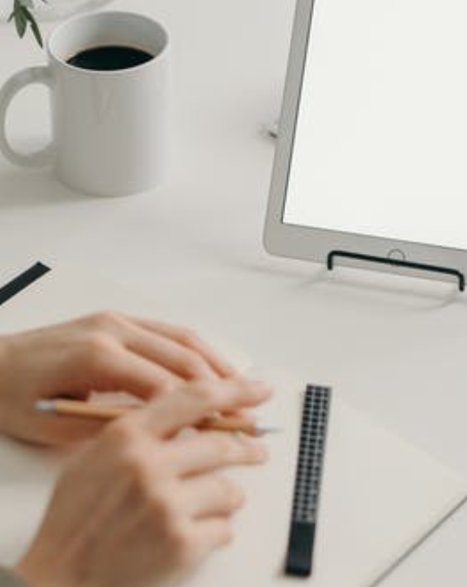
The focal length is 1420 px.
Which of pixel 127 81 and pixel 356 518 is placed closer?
pixel 356 518

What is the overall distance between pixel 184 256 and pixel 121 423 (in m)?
0.29

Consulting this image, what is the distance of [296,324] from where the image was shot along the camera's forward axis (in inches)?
43.3

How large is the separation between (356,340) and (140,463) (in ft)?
0.89

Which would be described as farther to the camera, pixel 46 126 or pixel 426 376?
pixel 46 126

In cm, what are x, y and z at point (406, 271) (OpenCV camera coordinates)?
(14, -2, 113)

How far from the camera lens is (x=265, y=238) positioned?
1139 millimetres

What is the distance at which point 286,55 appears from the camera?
54.4 inches

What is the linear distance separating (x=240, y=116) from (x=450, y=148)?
260mm

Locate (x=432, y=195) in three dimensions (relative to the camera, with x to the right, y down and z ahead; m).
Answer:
(0.16, -0.08, 1.12)

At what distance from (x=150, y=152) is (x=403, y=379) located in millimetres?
311

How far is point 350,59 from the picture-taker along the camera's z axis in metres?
1.13

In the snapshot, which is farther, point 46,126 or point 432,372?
point 46,126

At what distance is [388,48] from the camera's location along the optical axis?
3.67ft

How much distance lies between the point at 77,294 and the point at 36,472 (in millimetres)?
188

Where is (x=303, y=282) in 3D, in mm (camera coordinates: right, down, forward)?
(57, -9, 1139)

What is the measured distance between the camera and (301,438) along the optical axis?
0.98 m

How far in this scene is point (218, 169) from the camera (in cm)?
125

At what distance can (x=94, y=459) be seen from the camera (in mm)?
882

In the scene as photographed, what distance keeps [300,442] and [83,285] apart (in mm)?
233

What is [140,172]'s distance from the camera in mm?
1216
